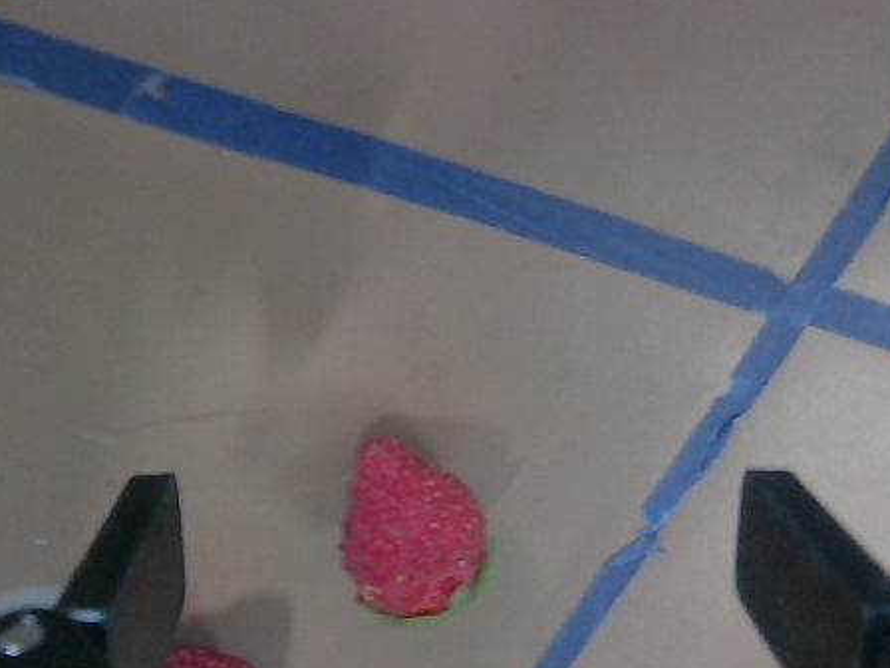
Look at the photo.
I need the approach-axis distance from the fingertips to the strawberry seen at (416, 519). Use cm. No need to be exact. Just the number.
2

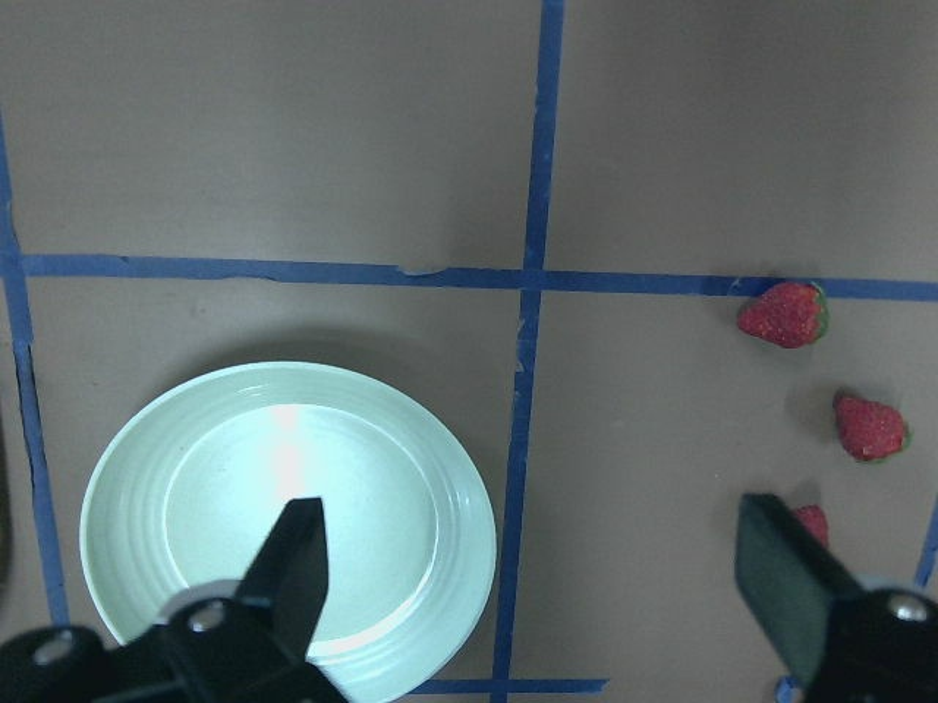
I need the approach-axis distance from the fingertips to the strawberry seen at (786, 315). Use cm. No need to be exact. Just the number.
17

